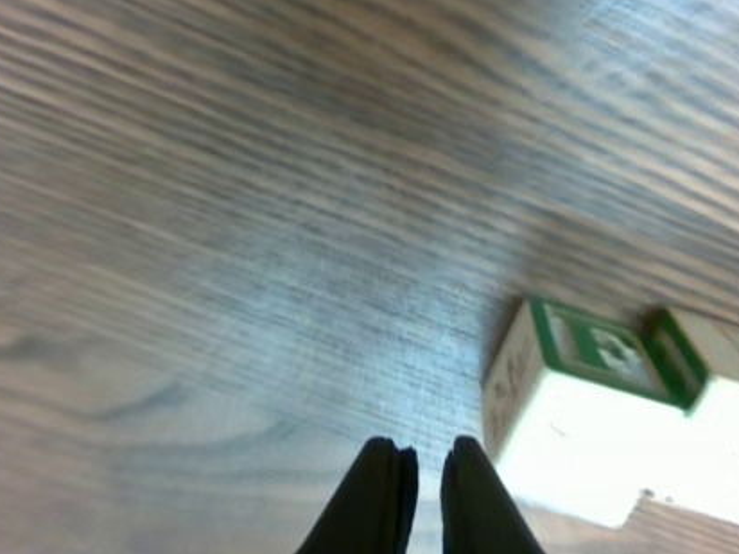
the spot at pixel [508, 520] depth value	6.7 cm.
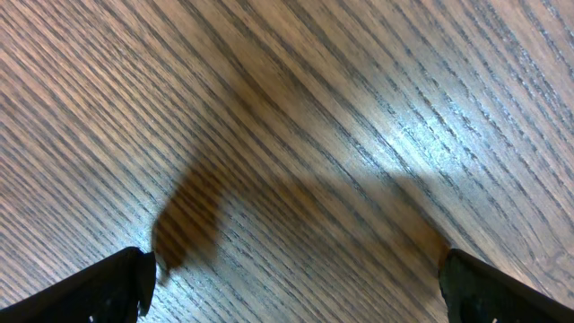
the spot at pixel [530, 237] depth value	9.2 cm.
